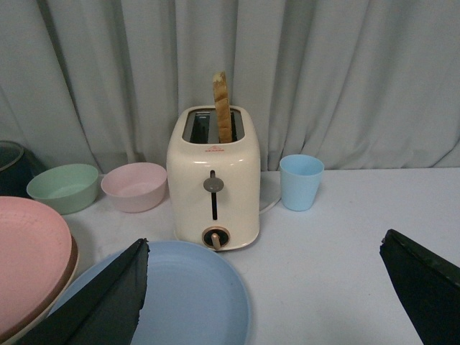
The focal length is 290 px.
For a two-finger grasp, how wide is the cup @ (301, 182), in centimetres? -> 6.7
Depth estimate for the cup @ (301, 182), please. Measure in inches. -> 18.8
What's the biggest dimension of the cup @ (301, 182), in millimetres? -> 104
